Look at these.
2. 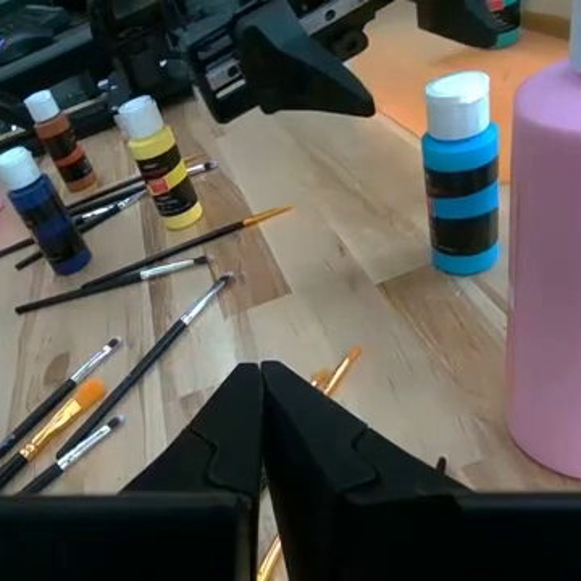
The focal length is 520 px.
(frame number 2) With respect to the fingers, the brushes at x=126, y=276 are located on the left.
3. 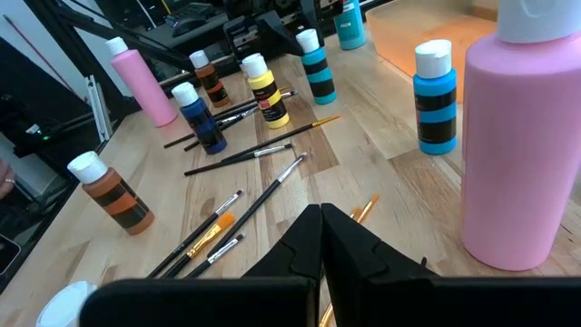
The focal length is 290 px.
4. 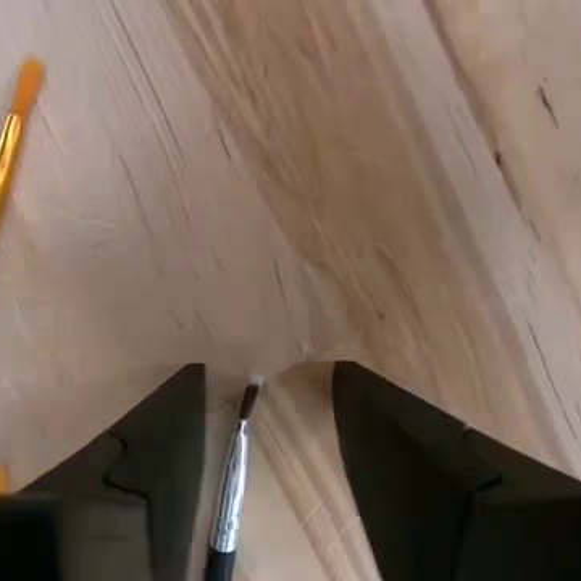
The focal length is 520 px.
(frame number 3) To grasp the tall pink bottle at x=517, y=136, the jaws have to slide right.
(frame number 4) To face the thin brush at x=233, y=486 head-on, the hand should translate 0.4 inches left and 1.1 inches down.
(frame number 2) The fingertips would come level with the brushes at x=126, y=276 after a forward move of 10.5 inches.
